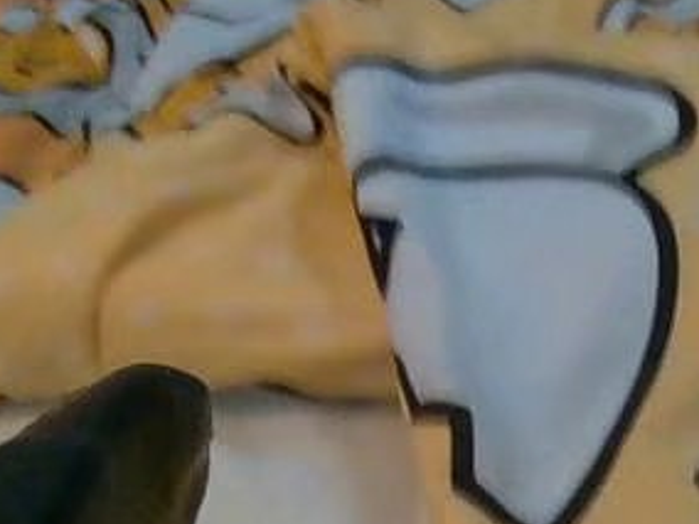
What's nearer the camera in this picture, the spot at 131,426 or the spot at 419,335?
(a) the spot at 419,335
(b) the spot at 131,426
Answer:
(b)
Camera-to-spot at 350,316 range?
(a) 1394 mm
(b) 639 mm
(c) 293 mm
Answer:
(c)
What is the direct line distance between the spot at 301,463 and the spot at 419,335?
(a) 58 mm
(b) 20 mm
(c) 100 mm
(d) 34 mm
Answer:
(a)
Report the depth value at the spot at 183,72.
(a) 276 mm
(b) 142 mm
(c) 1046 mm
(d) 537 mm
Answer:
(d)
